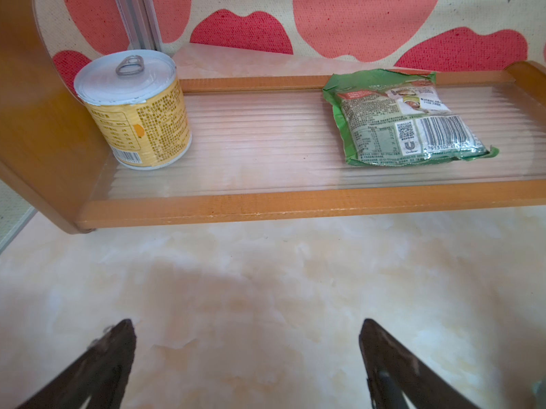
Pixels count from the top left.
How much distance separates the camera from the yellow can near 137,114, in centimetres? ~15.5 cm
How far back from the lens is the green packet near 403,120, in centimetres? ~21.4 cm
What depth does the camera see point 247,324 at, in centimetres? ~15.0 cm
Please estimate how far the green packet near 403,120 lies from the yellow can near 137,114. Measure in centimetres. ~22.0 cm
